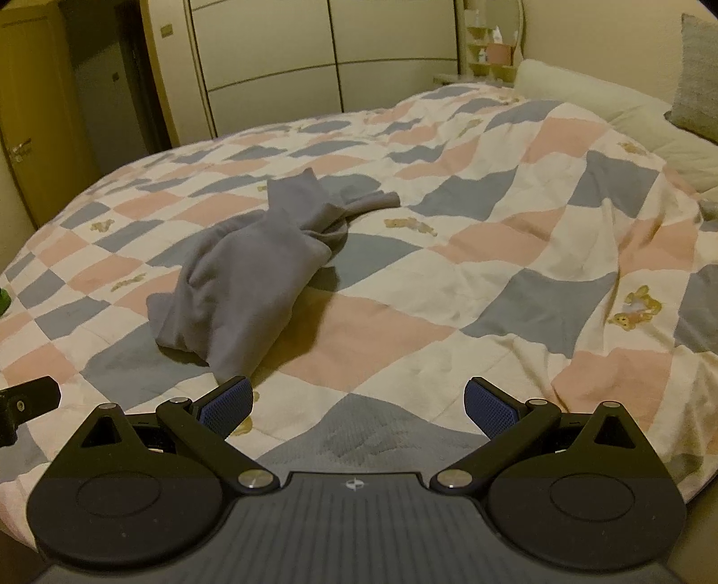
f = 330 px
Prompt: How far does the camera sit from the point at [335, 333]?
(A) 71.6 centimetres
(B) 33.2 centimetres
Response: B

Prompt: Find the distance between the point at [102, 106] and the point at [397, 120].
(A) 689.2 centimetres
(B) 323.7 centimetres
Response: B

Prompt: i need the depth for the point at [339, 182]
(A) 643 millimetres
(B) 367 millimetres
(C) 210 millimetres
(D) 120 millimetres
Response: A

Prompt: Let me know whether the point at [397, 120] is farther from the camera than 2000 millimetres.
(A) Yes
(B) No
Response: B

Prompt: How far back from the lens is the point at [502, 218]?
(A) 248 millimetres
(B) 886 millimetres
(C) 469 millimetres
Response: C

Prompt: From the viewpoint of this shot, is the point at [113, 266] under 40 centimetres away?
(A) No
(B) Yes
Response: A

